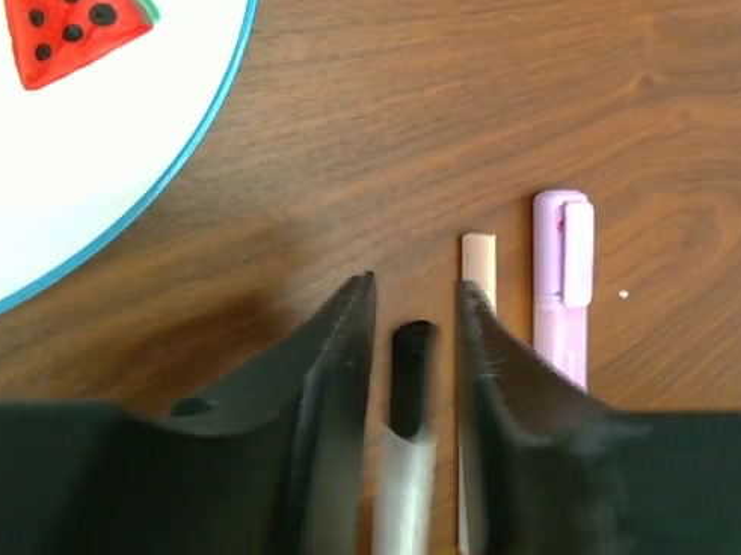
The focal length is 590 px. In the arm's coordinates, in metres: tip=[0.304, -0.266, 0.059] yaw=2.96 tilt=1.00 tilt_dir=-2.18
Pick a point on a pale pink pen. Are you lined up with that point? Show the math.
Pale pink pen: pixel (565, 222)
Where the gripper would land if lowered straight down: (338, 278)
Offset right in the image ≈ 0.085 m
Offset up in the image ≈ 0.018 m
Image right, in the arm's axes = (cos(yaw), sin(yaw)) = (cos(2.96), sin(2.96)) = (-0.984, 0.181)
Image up, in the arm's axes = (-sin(yaw), cos(yaw)) = (-0.181, -0.984)
Move = offset right × image right + offset up × image up = 0.085 × (-0.984, 0.181) + 0.018 × (-0.181, -0.984) = (-0.087, -0.002) m
Goal = tip + move = (0.304, -0.266) + (-0.087, -0.002) = (0.217, -0.268) m
Distance to move = √((-0.087)² + (-0.002)²) = 0.087 m
Lined up (within 0.02 m)? 0.087 ≥ 0.02, so no
